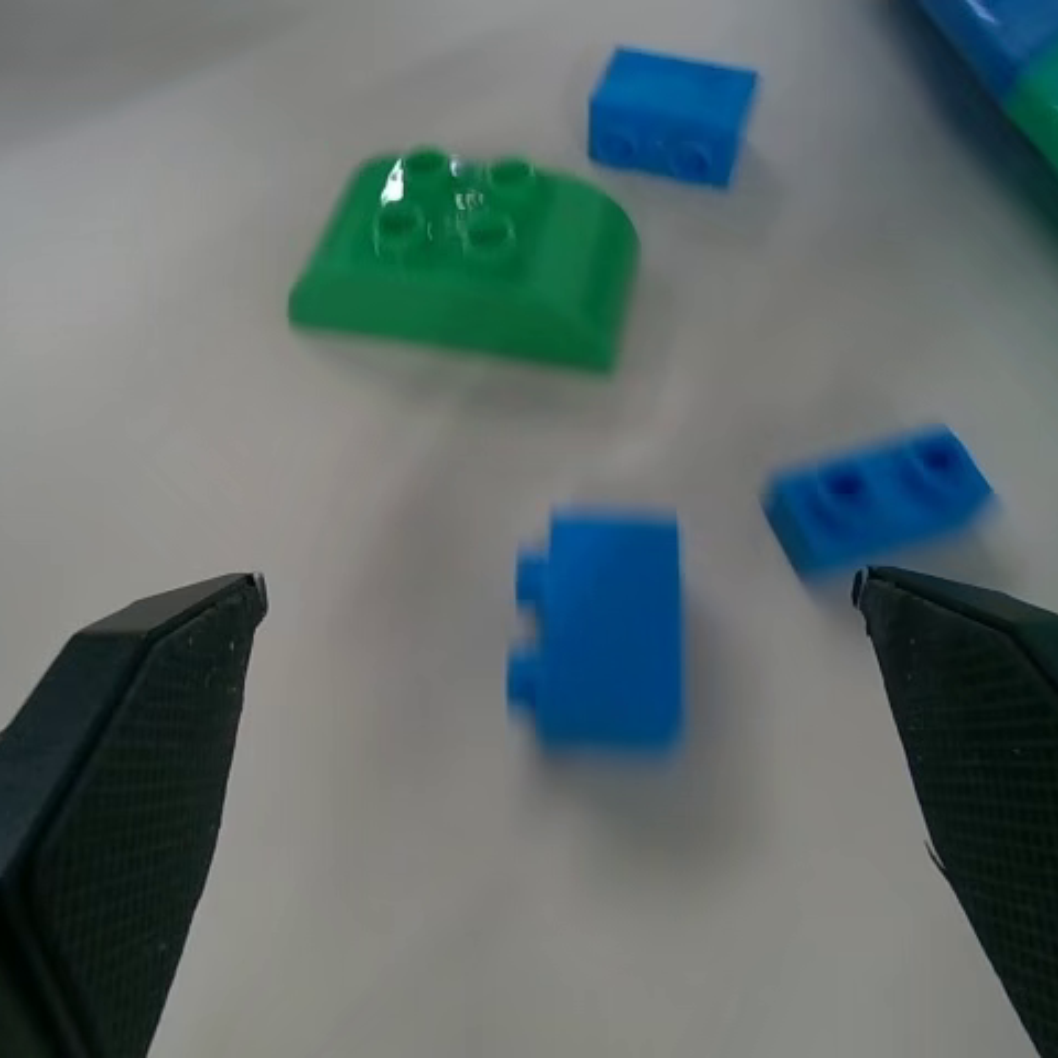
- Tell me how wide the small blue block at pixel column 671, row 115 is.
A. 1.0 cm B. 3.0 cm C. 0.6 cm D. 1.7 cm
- B. 3.0 cm
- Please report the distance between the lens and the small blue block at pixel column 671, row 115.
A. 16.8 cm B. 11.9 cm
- A. 16.8 cm
